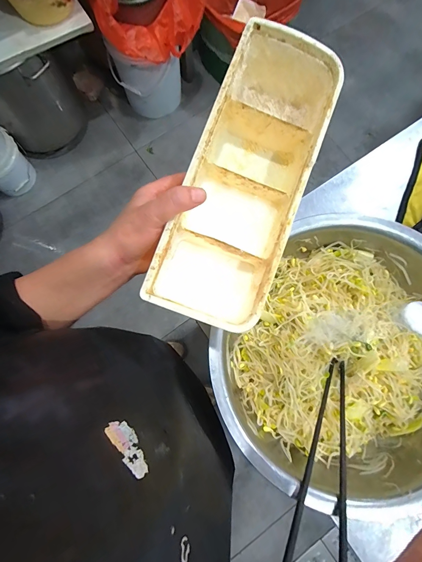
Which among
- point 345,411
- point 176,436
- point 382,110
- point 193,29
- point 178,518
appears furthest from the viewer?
point 382,110

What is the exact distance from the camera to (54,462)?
0.163 m

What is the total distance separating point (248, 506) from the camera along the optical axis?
1.102 m

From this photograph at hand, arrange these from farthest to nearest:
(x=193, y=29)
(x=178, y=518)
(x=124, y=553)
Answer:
(x=193, y=29) > (x=178, y=518) > (x=124, y=553)

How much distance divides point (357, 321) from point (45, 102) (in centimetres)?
132.0

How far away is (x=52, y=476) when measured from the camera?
0.511ft

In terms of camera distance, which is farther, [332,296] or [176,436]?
[332,296]

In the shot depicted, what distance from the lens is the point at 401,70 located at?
141.9 cm

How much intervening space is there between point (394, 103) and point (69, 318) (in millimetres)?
1701

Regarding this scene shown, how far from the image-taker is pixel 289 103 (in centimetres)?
34.8

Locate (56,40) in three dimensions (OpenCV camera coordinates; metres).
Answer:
(-0.501, -0.778, 0.965)

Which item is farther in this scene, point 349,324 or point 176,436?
point 349,324

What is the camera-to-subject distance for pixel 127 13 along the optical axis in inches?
38.36

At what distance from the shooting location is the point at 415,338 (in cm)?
41.6

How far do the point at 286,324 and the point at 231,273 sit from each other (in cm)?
14.8

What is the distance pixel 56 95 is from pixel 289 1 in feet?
3.090

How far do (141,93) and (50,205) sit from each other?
2.112 feet

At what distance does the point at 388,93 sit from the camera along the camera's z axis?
1406 millimetres

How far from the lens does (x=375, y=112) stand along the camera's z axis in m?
1.382

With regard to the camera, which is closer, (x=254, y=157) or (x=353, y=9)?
(x=254, y=157)

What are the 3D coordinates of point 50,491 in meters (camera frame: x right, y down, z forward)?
(-0.080, 0.105, 0.149)

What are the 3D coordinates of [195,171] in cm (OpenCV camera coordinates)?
(-1.4, -10.1, 27.5)

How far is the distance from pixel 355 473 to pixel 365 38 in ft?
6.277
